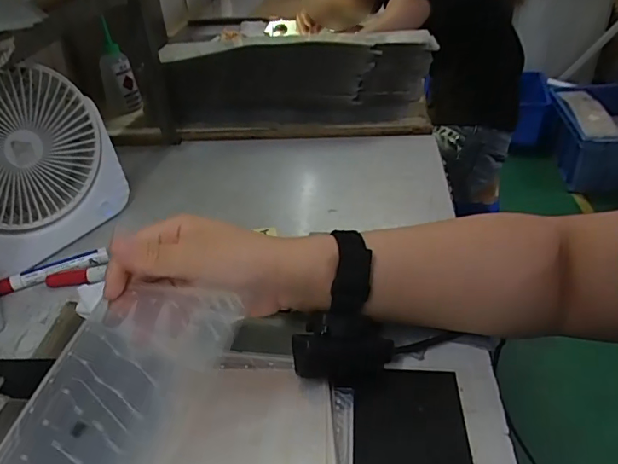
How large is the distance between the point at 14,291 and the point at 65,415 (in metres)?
0.281

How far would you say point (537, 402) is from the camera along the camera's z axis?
2.387 feet

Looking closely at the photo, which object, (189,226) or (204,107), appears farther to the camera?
(204,107)

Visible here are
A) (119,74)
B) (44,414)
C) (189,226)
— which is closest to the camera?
(44,414)

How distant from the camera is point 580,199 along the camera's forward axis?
7.777 ft

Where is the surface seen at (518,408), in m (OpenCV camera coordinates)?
(0.307, 0.259, 0.733)

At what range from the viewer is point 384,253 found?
1.174ft

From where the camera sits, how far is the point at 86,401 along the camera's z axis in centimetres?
25.0

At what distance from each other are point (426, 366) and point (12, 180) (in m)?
0.428

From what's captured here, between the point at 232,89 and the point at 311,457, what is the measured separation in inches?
23.66

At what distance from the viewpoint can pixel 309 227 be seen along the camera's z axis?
1.796 feet

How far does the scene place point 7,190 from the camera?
1.513 ft

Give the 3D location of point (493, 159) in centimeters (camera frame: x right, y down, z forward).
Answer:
(44.8, -17.8, 120.7)

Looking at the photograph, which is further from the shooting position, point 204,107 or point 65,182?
point 204,107

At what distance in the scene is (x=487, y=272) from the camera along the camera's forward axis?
1.187ft

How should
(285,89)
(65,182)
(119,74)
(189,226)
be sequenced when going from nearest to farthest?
(189,226) → (65,182) → (285,89) → (119,74)

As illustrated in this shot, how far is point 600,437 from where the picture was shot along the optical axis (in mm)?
713

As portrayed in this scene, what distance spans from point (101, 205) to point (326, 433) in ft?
1.242

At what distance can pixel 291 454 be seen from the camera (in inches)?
12.14

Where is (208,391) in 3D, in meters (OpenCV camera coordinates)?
(-0.071, 0.112, 0.331)

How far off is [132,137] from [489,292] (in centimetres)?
62.1

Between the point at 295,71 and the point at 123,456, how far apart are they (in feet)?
1.978

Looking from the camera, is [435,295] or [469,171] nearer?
[435,295]
